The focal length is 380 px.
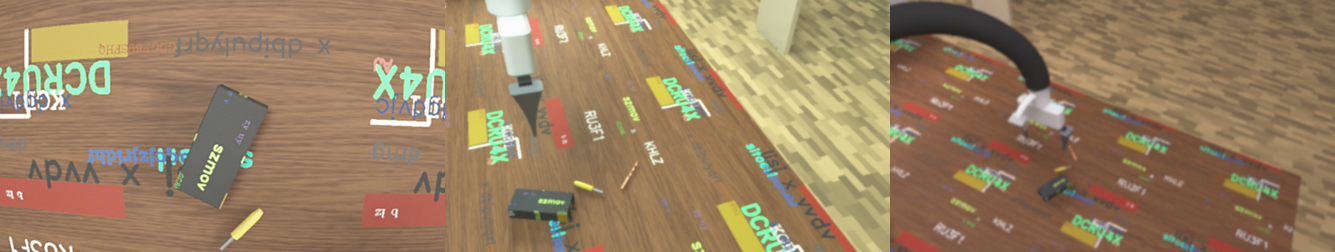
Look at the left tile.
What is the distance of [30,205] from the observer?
1.129 ft

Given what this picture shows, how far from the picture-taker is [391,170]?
0.296 m

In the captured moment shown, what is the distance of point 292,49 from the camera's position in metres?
0.292

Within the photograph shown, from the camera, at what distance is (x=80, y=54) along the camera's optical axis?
0.314m

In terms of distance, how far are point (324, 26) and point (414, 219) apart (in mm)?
186

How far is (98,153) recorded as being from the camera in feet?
1.068

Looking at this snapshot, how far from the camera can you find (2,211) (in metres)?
0.351

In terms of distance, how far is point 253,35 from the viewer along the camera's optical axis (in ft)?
0.965

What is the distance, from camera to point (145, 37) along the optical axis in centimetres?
30.5

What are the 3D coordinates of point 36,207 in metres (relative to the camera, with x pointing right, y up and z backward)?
(-0.187, -0.078, -0.343)

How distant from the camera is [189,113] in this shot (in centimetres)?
31.0

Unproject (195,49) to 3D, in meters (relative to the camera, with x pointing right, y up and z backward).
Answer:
(-0.022, 0.062, -0.301)

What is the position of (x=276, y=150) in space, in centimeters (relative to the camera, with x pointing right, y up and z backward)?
(4.4, -1.9, -30.6)
